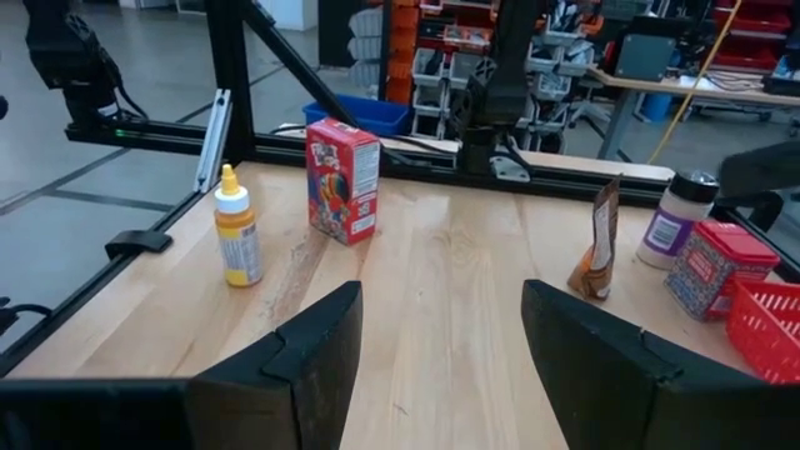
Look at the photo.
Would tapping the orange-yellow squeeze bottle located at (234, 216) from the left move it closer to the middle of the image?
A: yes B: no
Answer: A: yes
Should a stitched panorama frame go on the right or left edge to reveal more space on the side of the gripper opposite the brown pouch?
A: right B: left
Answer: B: left
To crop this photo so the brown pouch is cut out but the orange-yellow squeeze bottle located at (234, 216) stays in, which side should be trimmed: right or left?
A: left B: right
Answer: B: right
